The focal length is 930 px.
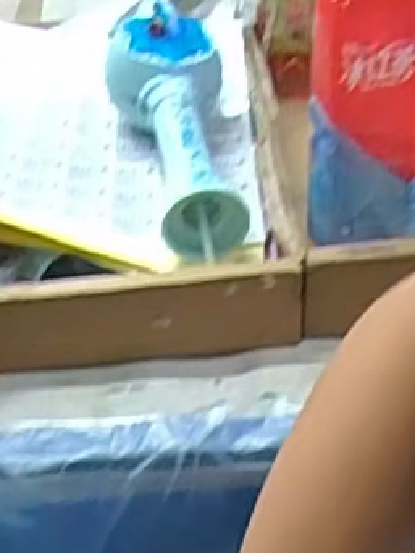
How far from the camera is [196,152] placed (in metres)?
0.568

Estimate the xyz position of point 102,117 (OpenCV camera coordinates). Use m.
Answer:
(-0.076, -0.112, 0.687)

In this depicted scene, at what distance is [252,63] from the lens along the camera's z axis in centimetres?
73.2

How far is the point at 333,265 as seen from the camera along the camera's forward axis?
0.503 m

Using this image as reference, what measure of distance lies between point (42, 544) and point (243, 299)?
0.545ft

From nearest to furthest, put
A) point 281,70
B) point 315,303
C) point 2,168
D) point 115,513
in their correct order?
point 115,513
point 315,303
point 2,168
point 281,70

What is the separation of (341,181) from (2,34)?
328mm

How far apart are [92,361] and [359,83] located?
0.674ft

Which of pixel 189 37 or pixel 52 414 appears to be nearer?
pixel 52 414

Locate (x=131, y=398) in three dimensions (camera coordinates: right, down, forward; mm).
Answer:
(-41, 66, 501)

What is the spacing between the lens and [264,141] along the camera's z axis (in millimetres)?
620

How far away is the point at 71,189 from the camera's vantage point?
608 millimetres

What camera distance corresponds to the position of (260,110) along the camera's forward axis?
0.677 metres

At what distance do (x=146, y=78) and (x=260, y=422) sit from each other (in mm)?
269

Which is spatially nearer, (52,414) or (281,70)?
(52,414)

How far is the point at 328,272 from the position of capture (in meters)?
0.503

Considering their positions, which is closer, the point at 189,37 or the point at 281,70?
the point at 189,37

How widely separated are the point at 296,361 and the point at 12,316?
0.158m

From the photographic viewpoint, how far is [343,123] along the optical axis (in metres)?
0.528

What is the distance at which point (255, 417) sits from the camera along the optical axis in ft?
1.500

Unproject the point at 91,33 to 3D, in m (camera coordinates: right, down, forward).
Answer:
(-0.095, -0.194, 0.788)

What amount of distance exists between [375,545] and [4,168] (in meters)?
0.361

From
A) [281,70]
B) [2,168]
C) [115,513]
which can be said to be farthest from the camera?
[281,70]
